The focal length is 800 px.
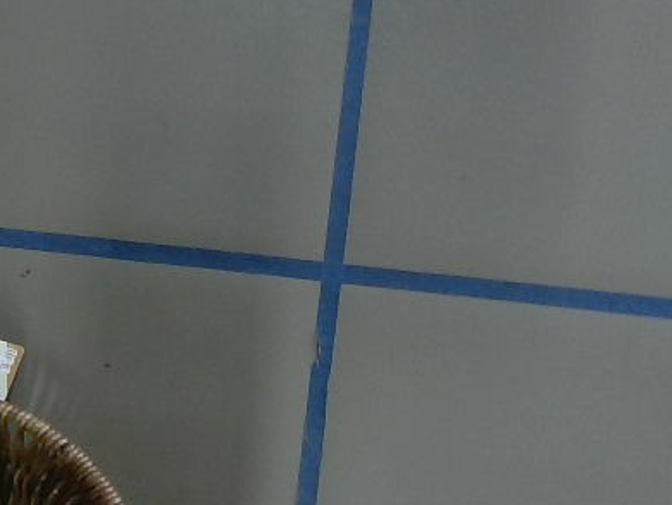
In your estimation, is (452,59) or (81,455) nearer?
(81,455)

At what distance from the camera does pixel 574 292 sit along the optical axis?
0.40m

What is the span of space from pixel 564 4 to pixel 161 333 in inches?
10.33

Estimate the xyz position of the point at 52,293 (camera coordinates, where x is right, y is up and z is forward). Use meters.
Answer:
(-0.147, -0.021, 0.402)

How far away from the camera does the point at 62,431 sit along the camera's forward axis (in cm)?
39.5

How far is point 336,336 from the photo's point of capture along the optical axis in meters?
0.40

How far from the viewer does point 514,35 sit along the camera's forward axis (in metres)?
0.41

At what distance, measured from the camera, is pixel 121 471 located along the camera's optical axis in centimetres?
39.3

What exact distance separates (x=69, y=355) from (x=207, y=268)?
85 millimetres

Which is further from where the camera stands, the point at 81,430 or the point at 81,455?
the point at 81,430

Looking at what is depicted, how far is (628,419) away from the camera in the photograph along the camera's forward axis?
0.40 meters

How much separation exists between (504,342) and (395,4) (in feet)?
0.59

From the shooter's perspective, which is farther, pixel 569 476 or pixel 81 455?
pixel 569 476

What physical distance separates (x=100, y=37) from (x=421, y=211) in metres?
0.19

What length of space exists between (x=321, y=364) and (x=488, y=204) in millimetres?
115

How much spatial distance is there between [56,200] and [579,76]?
10.77 inches

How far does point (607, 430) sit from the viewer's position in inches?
15.56

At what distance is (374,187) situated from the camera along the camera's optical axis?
0.41m

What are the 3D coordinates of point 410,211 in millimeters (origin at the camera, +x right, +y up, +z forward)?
(37, 21, 406)

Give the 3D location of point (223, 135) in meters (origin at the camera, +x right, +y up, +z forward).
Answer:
(-0.058, 0.061, 0.410)

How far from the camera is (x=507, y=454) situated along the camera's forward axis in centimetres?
39.4
